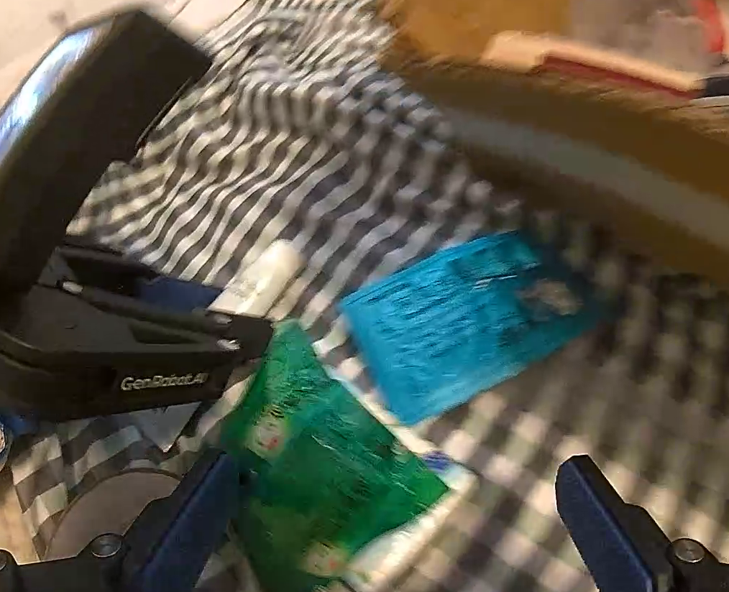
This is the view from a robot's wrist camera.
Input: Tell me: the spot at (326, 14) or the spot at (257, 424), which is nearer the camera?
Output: That would be the spot at (257, 424).
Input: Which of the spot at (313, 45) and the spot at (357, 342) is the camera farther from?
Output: The farther one is the spot at (313, 45).
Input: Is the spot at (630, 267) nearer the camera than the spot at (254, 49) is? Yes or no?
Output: Yes.
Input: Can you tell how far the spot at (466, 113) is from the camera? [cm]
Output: It's about 12 cm away.
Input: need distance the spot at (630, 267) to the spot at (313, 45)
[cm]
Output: I get 31 cm.
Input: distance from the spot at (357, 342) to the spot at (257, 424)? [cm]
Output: Best guess: 7 cm.
